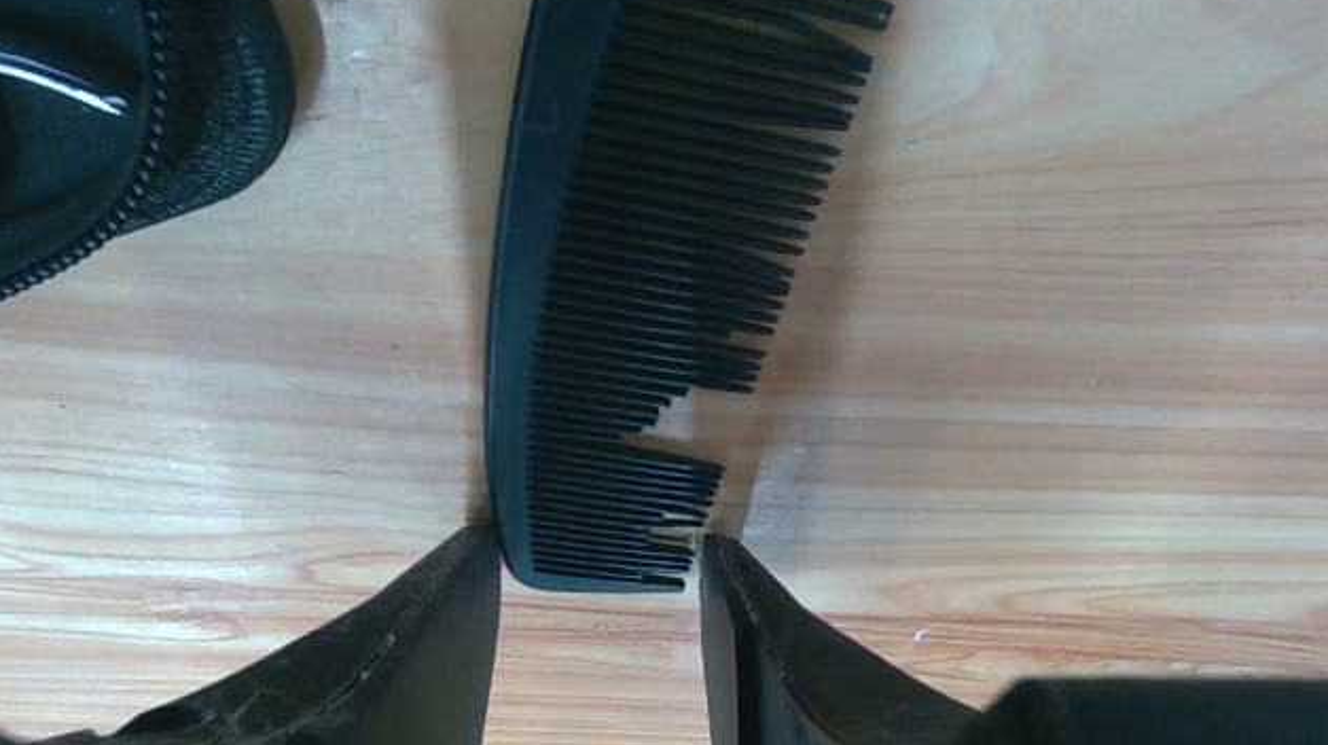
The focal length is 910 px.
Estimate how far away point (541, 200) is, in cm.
10.4
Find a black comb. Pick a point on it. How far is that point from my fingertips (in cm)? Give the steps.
Where the fingertips would meet: pixel (596, 547), depth ≈ 14.9 cm
Black comb: pixel (695, 77), depth ≈ 9.5 cm
Ahead = object depth − fingertip depth = 9.5 − 14.9 = -5.4 cm
Right of the fingertips ≈ 1.3 cm
Down from the fingertips ≈ -5.6 cm
Distance = √(ahead² + right² + down²) = √((-5.4)² + 1.3² + (-5.6)²) = 7.9 cm
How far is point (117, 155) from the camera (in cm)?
8.8
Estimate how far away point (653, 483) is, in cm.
13.6
